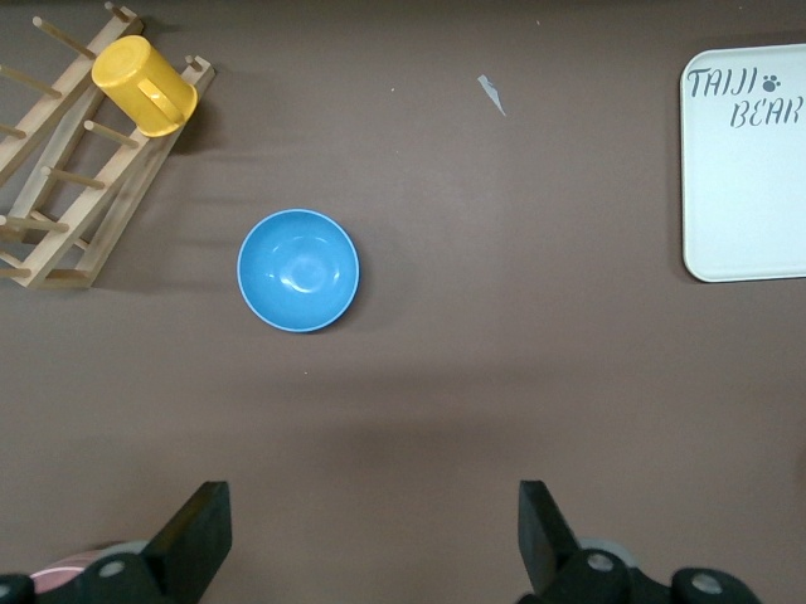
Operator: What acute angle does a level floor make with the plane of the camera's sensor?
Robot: 4°
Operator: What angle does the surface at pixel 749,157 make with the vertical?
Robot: 89°
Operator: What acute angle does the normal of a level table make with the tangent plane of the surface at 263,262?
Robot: 54°
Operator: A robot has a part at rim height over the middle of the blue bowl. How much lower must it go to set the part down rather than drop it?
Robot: 3.3 centimeters
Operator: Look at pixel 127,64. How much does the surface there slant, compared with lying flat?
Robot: 25°
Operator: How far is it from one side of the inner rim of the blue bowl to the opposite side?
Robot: 12.5 centimeters
